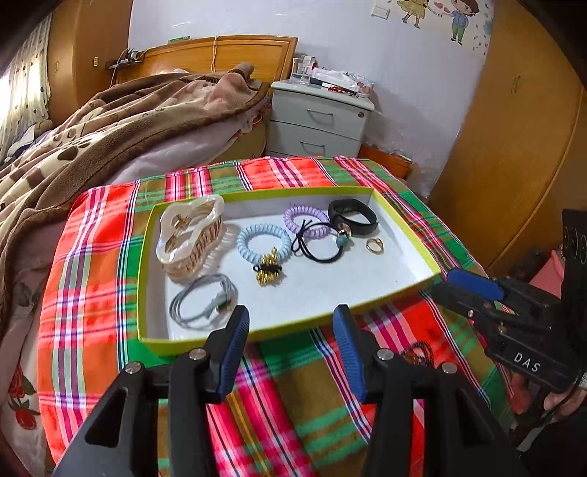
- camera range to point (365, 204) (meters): 0.30
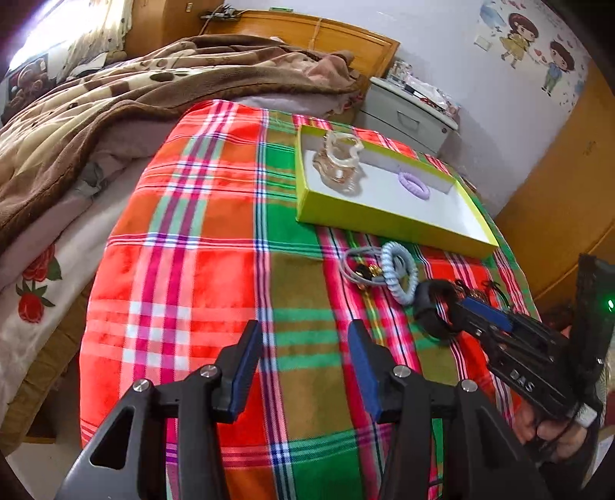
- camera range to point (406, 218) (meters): 0.20
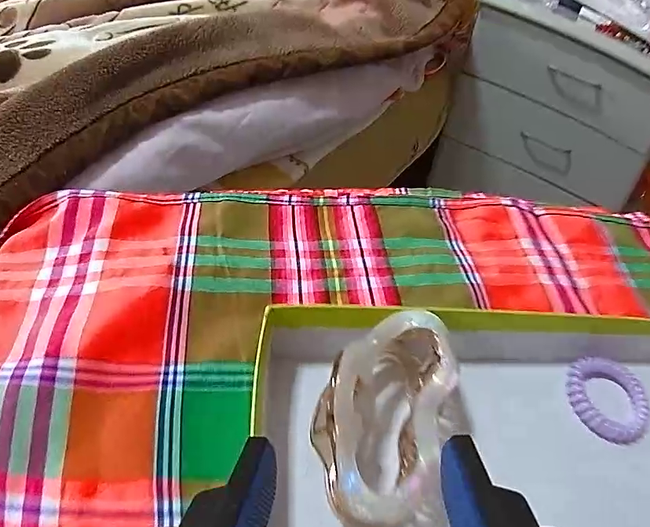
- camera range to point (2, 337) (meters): 0.20
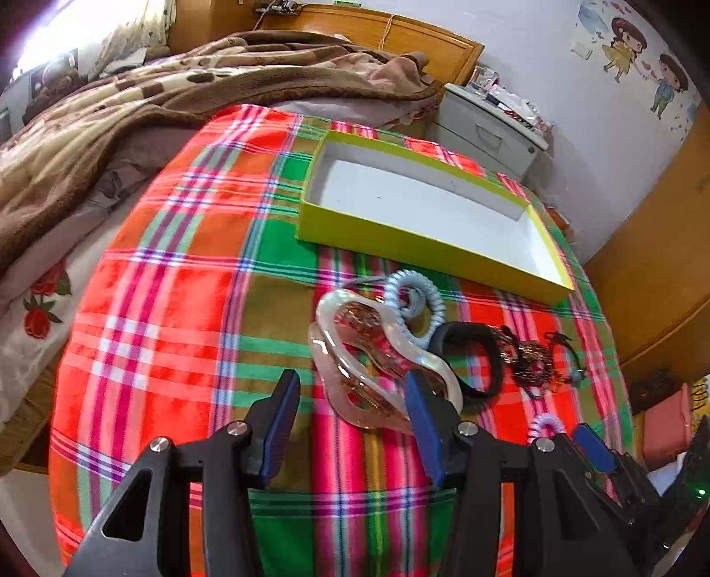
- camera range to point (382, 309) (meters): 0.14
